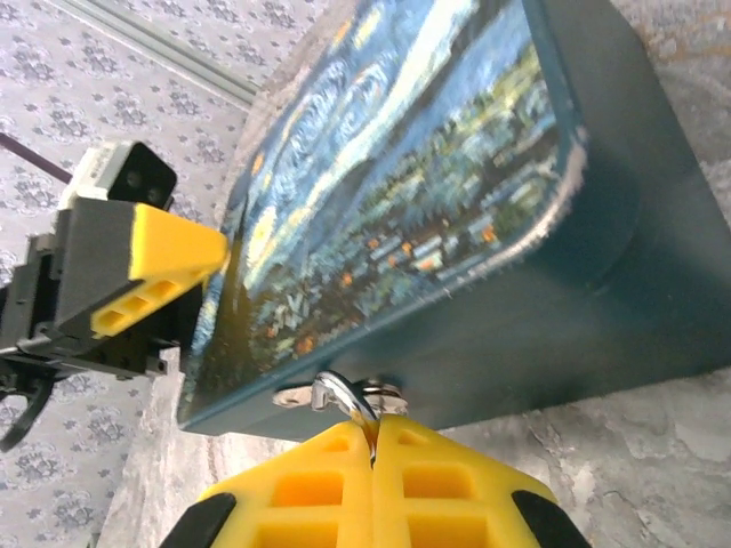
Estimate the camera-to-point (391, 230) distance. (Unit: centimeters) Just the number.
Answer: 8.1
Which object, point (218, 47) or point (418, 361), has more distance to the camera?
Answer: point (218, 47)
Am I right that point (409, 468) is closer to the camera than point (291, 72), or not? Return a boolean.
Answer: True
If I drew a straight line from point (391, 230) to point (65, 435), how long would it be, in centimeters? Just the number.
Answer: 69.9
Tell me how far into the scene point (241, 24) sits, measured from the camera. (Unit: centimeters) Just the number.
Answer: 60.8
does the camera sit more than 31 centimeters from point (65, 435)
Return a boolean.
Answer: True
